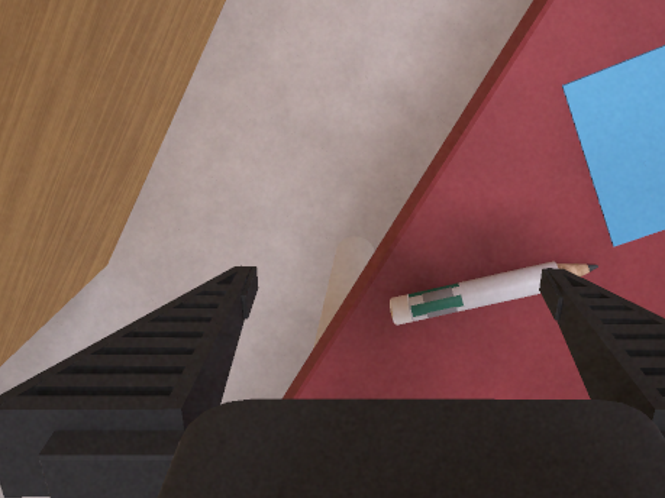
the marker vs the point at x=423, y=397 closer to fingers = marker
fingertips to the point at x=503, y=67 (m) = right 0.06, up 0.04, forward 0.12
